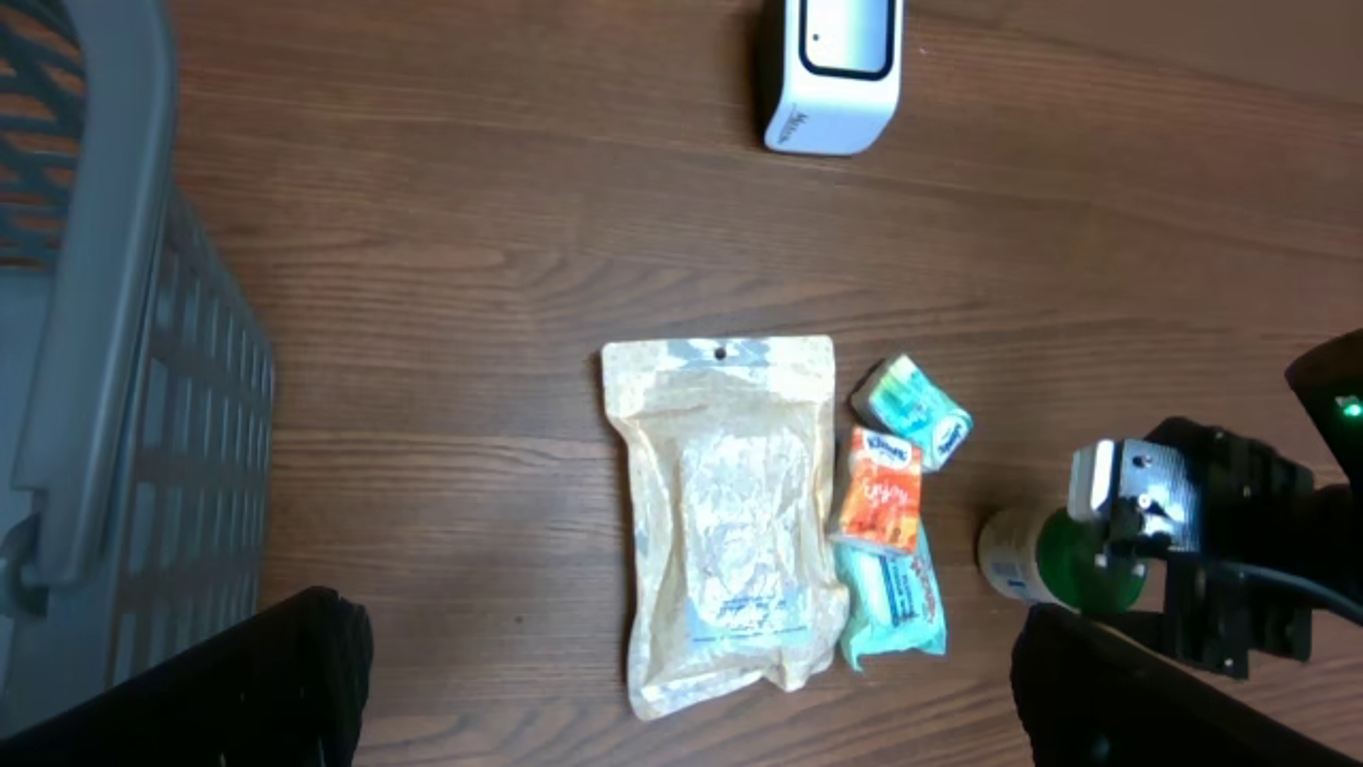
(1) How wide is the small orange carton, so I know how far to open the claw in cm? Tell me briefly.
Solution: Edge to edge, the small orange carton spans 4.7cm.
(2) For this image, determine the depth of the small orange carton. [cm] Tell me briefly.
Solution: Measured from the camera, the small orange carton is 43.6cm away.
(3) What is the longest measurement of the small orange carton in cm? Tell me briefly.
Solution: The length of the small orange carton is about 7.5cm.
